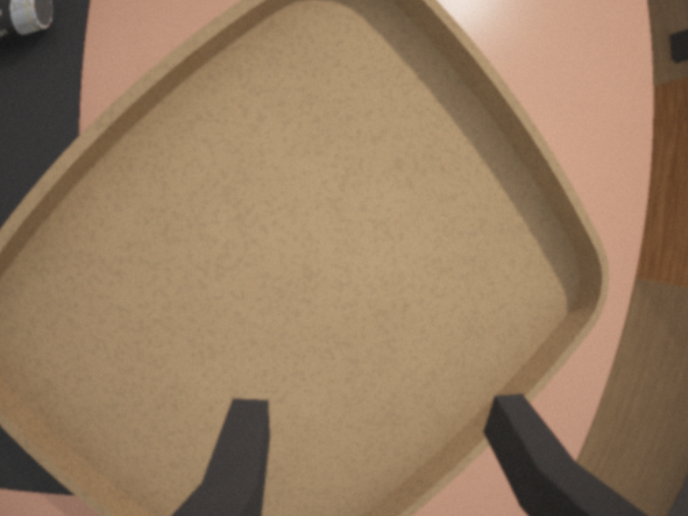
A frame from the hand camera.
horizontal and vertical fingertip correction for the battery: 17 cm left, then 15 cm up
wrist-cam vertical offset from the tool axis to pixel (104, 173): 6 cm up
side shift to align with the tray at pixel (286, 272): 3 cm left
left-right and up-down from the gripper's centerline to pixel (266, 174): 4 cm left, then 5 cm up
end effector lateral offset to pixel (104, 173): 12 cm left
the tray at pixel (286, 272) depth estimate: 20 cm
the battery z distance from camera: 13 cm
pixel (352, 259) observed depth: 20 cm
